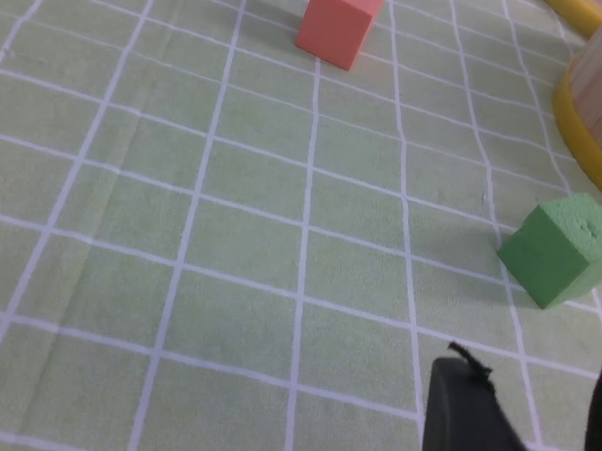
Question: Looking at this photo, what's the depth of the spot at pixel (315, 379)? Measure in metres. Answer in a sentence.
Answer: The spot at pixel (315, 379) has a depth from the camera of 0.237 m.

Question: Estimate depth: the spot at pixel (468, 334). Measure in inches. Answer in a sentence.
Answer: The spot at pixel (468, 334) appears at a camera distance of 10.9 in.

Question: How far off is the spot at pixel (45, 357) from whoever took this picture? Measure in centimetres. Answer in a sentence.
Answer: Along the camera's viewing axis, the spot at pixel (45, 357) is 20.7 cm out.

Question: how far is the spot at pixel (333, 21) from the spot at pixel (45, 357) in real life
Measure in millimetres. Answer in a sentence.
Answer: The spot at pixel (333, 21) lies at a distance from the spot at pixel (45, 357) of about 243 mm.

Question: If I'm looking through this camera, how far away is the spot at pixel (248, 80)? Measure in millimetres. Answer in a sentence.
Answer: The camera sees the spot at pixel (248, 80) at a depth of 346 mm.

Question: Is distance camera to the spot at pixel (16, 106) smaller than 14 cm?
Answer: no

